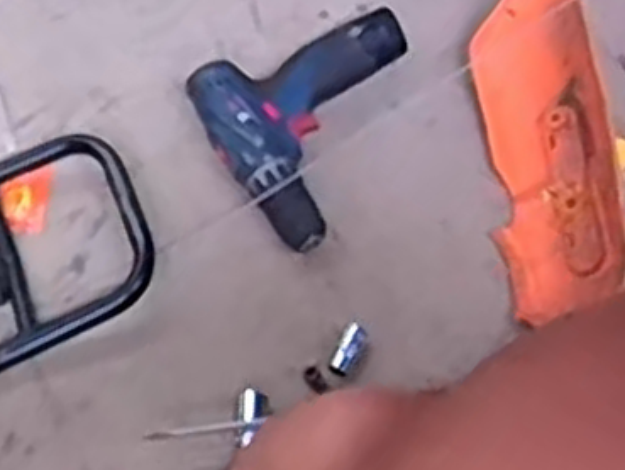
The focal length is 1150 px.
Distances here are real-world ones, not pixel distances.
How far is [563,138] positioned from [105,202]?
1.244 ft

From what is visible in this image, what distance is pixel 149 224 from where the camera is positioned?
94.3 cm

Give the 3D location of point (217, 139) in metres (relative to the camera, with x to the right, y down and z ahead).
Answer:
(-0.078, -0.078, 0.941)

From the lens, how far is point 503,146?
96.6 cm

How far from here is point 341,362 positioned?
0.87 meters

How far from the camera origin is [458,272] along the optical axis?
36.44 inches

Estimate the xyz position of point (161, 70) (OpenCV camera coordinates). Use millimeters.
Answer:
(-134, -145, 1014)

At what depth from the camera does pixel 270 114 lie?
0.94m

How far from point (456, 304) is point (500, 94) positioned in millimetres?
186

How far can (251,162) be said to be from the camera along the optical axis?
0.93 meters

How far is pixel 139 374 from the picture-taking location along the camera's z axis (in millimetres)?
880

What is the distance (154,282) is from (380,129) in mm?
232

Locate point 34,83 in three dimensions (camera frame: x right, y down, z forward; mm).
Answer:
(-246, -133, 1005)

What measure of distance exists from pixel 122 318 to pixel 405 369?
0.23 meters

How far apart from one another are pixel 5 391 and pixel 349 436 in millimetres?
555

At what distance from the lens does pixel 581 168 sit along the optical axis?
0.93 m

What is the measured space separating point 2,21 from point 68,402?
378 millimetres

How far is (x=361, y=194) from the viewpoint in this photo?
950mm
